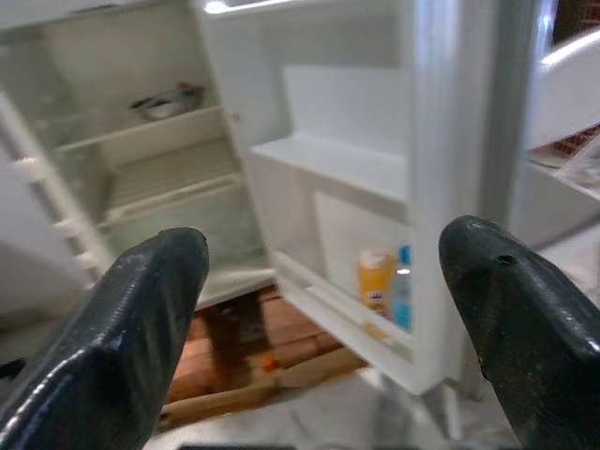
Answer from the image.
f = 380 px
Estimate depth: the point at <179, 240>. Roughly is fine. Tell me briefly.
9 centimeters or so.
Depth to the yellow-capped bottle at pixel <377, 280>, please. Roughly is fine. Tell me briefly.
58 centimeters or so.
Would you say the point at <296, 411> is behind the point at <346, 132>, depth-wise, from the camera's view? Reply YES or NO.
YES
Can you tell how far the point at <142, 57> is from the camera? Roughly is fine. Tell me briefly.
Depth: 91 centimeters.
